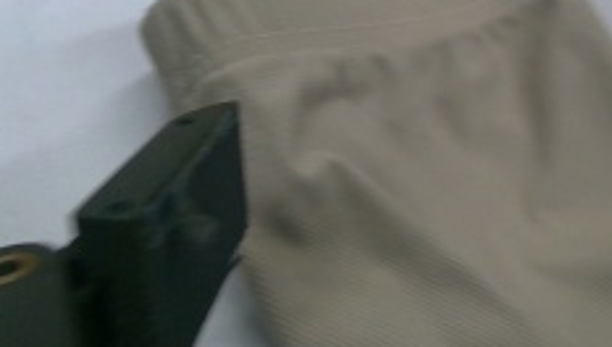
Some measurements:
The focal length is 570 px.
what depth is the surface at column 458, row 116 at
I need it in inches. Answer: I'd say 6.8 in.
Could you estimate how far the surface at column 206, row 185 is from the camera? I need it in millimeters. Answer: I'd estimate 84 mm.
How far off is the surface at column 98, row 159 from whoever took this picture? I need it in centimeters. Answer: The camera is 15.7 cm from the surface at column 98, row 159.
